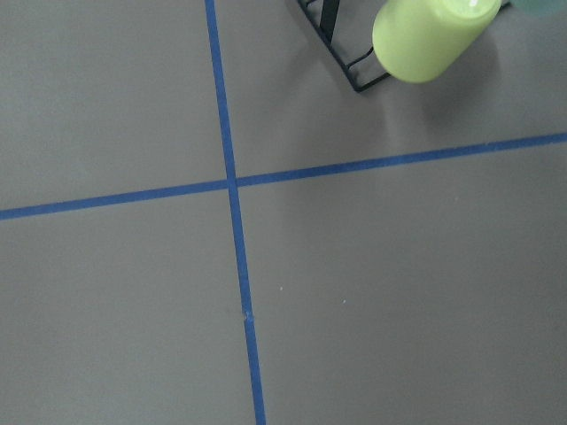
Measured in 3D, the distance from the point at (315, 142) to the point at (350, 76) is 7.7cm.
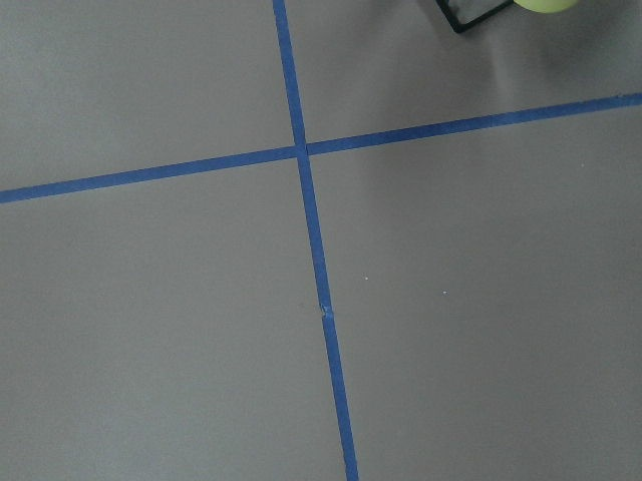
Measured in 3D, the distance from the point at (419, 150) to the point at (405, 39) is 9.2cm.
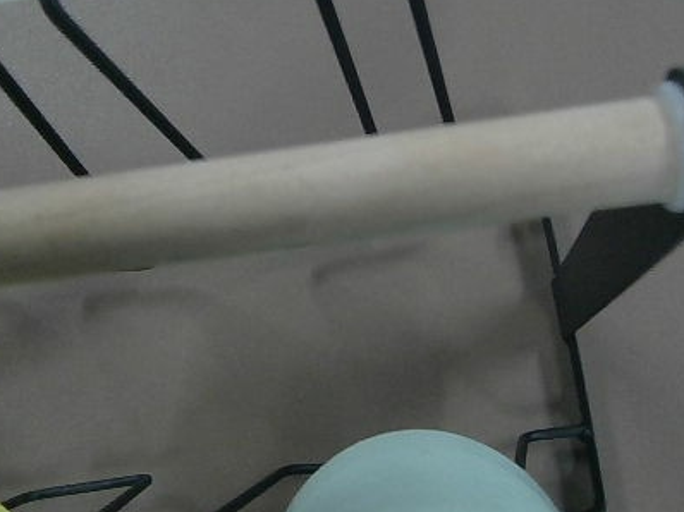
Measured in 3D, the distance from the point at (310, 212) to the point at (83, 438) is 21.3cm.
